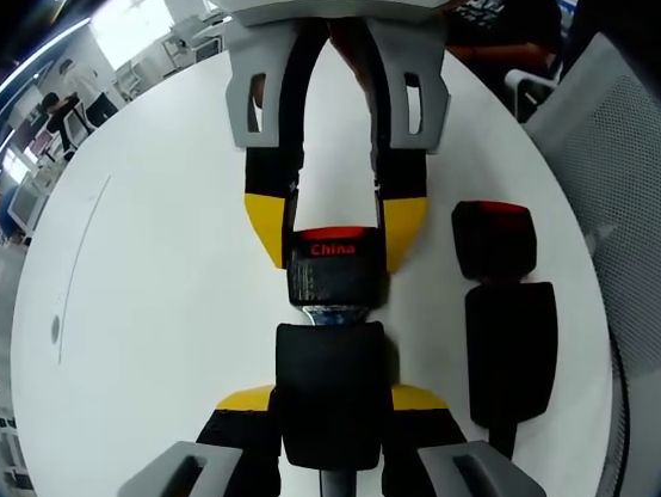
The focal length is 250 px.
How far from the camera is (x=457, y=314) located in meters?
0.131

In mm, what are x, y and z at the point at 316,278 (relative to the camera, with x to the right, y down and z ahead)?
(-7, 15, 127)

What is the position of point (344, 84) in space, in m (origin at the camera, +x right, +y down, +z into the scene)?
(0.016, -0.194, 0.254)

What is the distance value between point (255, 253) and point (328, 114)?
0.157 meters

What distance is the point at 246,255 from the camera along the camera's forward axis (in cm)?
17.0

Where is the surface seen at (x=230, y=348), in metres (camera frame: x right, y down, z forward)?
(-0.063, 0.062, 0.143)

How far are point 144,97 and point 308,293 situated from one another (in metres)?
0.726

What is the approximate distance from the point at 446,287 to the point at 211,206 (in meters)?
0.190

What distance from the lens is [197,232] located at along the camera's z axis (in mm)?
187

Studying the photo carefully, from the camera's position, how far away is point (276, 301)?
152 millimetres

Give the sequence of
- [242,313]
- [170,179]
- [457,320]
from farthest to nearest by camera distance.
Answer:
1. [170,179]
2. [242,313]
3. [457,320]

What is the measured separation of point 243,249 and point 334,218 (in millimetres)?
67

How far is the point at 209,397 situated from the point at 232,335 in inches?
1.83

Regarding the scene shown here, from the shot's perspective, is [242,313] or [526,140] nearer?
[242,313]

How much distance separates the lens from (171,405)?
128 millimetres

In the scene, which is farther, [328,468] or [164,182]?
[164,182]

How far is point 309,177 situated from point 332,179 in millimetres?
18

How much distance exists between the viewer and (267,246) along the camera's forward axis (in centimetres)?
13.3

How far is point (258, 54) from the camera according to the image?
3.18 inches

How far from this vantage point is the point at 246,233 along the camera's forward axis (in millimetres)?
178

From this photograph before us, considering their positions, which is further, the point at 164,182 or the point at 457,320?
the point at 164,182

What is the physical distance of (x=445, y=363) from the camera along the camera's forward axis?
0.120 metres

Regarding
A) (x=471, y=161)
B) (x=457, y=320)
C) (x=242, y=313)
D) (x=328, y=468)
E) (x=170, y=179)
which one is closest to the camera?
(x=328, y=468)
